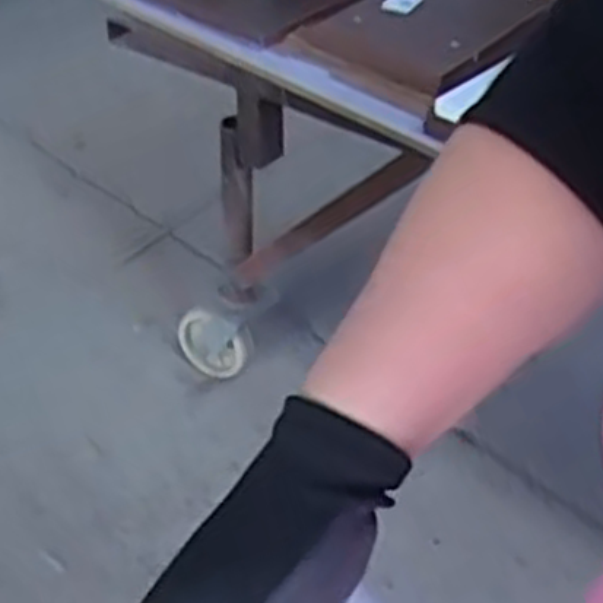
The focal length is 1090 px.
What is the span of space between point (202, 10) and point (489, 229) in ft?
4.024

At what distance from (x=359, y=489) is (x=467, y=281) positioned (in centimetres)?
8.2

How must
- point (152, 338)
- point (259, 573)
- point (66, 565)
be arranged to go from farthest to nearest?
1. point (152, 338)
2. point (66, 565)
3. point (259, 573)

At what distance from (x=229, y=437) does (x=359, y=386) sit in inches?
54.36

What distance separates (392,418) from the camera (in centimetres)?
38.6

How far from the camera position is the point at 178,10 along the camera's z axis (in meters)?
1.533

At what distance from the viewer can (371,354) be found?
1.270ft

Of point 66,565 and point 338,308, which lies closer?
point 66,565

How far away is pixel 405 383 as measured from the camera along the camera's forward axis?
385mm

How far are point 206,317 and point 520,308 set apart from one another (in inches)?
54.38

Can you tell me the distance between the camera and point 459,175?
40.8 centimetres

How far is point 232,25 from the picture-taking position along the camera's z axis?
1.501 meters

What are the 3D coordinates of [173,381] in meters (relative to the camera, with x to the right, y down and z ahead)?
(-0.216, 0.134, 1.832)

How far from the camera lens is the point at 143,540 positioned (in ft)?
5.267

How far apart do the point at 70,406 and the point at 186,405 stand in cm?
19.0

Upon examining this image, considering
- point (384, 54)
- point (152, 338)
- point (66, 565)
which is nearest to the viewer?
point (384, 54)

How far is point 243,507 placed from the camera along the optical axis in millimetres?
391

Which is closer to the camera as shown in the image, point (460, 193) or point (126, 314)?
point (460, 193)

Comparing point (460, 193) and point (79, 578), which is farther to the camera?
point (79, 578)

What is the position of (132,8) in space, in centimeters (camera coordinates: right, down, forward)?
(-24.5, -42.5, 155.0)

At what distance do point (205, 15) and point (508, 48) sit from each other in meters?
0.427

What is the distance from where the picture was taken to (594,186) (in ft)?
1.321

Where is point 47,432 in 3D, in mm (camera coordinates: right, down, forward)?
(-403, 208, 1727)
